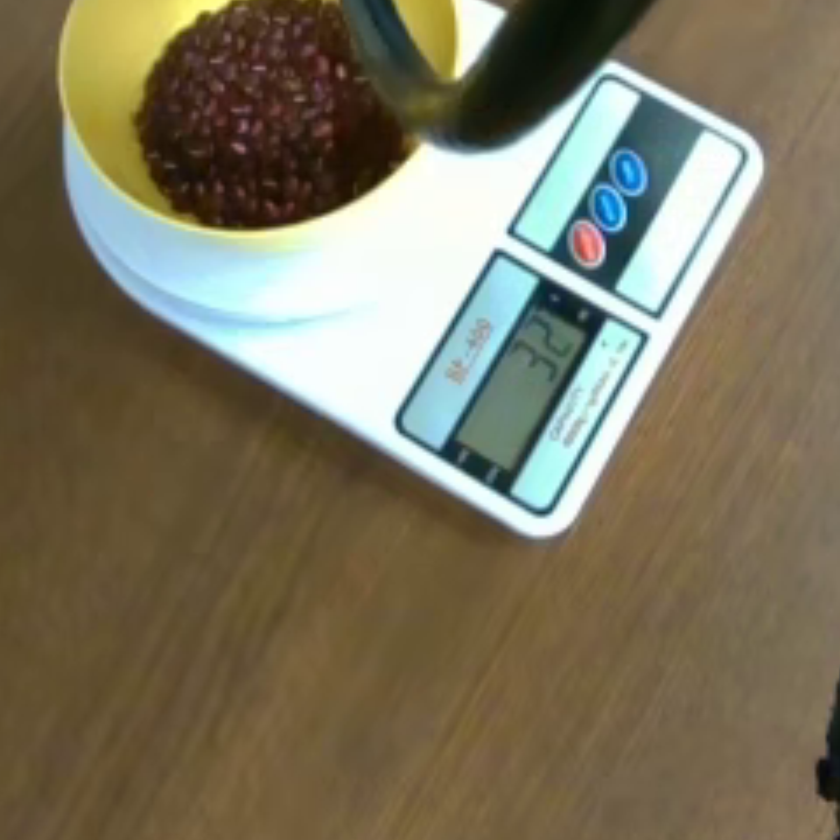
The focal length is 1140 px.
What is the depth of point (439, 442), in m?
0.352
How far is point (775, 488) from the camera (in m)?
0.356
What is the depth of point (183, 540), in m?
0.373
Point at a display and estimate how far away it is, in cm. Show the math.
Location: (537, 362)
Endpoints: (483, 454), (562, 317)
Span in pixels = sqrt((562 - 483)^2 + (454 - 317)^2) = 158 px
Physical span ≈ 5.1 cm
Distance from the camera = focal length * physical span / span in pixels = 1140 * 5.1 / 158 = 36.8 cm
